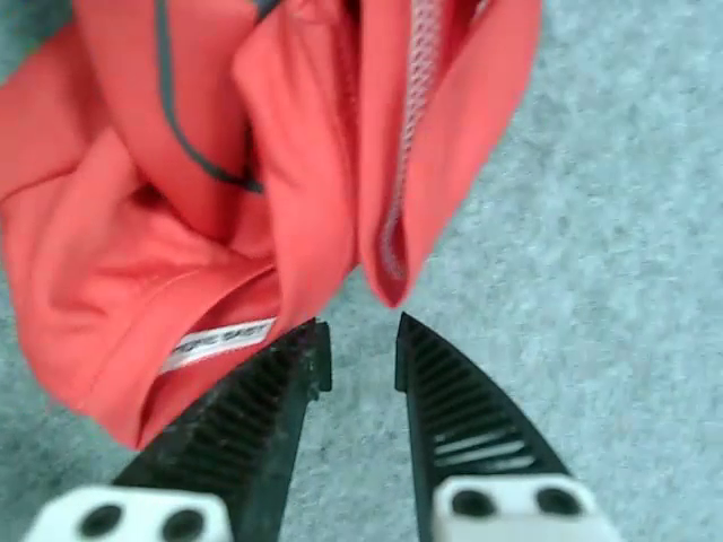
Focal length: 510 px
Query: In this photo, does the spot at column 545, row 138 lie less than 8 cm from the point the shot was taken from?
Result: no
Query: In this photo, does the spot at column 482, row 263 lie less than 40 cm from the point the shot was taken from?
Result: yes
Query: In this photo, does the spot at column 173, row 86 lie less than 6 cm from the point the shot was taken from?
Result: no
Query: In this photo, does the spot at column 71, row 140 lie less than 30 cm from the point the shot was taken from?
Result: yes
